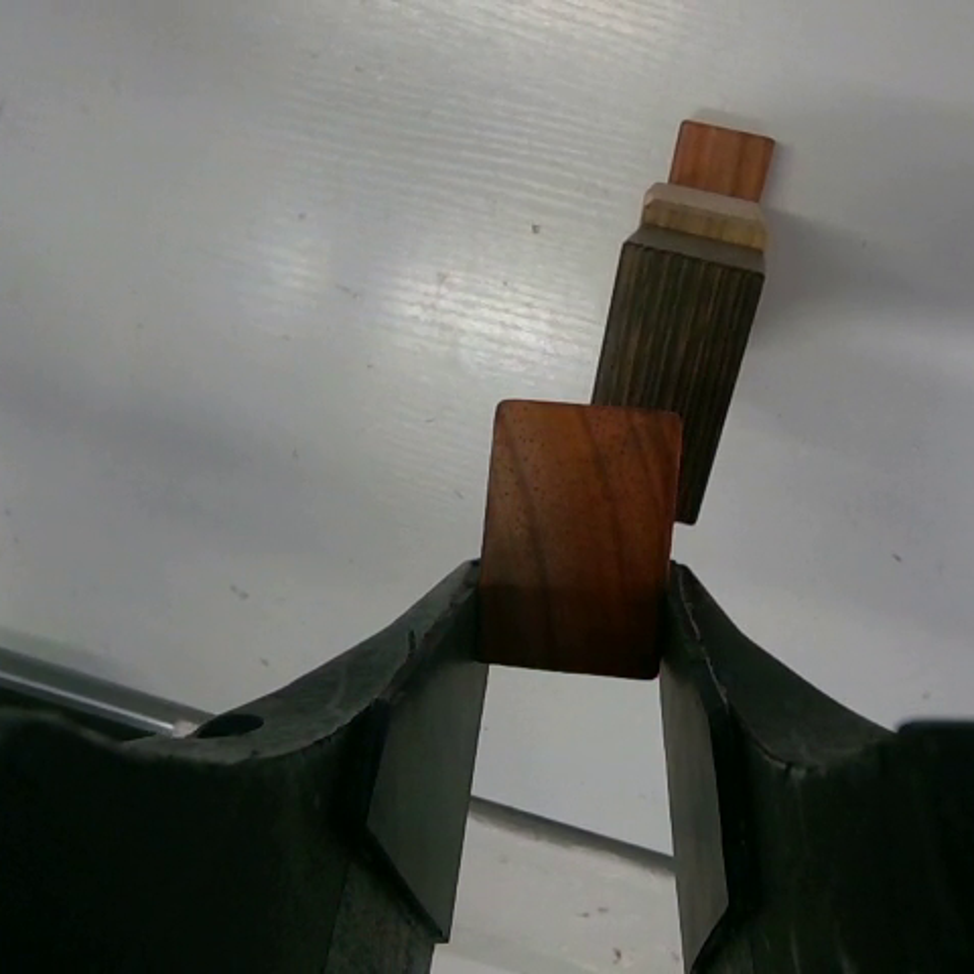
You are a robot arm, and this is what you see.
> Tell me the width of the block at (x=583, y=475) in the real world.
About 0.029 metres.
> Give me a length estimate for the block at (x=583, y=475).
About 0.043 metres.
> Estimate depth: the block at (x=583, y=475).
About 0.127 metres.
